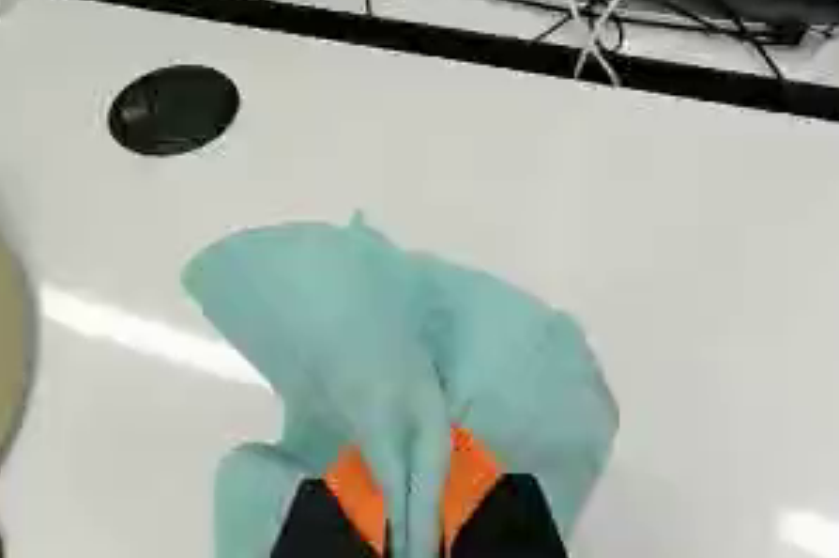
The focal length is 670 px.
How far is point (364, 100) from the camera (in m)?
0.46
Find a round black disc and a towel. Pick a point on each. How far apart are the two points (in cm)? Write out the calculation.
Round black disc: pixel (173, 111), depth ≈ 45.8 cm
Towel: pixel (387, 345), depth ≈ 16.3 cm
Offset in the image plane ≈ 22.2 cm
Depth offset = 45.8 − 16.3 = 29.5 cm
Total distance = √(offset in the image plane² + depth offset²) = √(22.2² + 29.5²) = 36.9 cm
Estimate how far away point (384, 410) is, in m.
0.15
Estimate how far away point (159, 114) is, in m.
0.46
